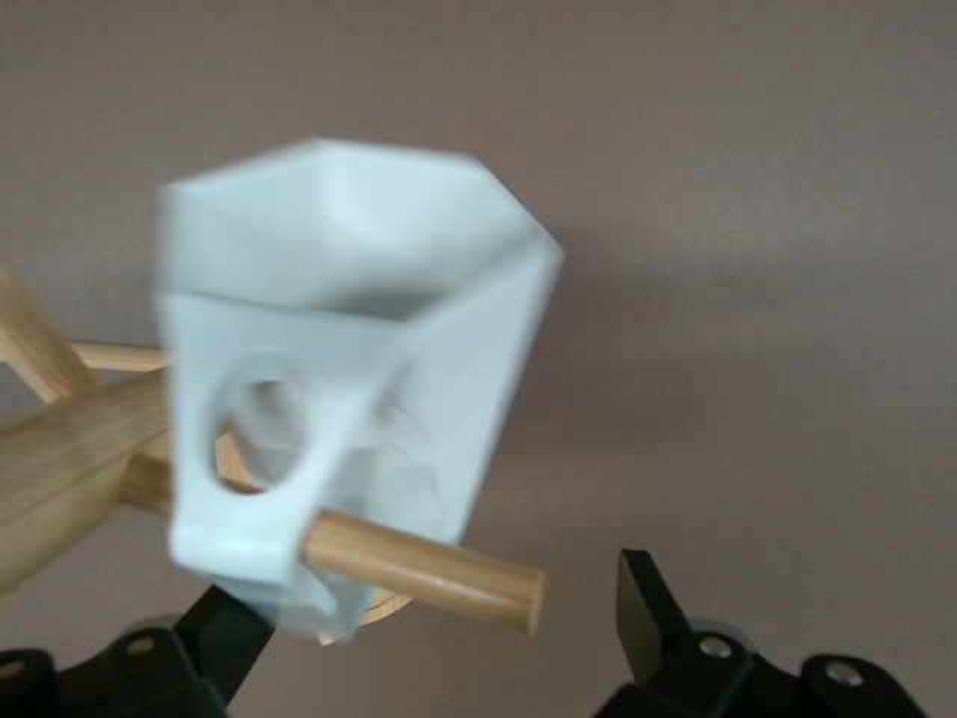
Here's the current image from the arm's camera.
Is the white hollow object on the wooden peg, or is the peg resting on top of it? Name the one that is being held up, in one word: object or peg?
Object
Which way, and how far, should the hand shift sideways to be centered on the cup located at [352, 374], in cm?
Left: 1.3cm.
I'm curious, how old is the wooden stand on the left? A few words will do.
The photo can't tell.
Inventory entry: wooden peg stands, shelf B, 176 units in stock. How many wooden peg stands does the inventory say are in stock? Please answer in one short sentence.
The inventory lists 176 units in stock.
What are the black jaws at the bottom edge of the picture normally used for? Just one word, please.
Gripping
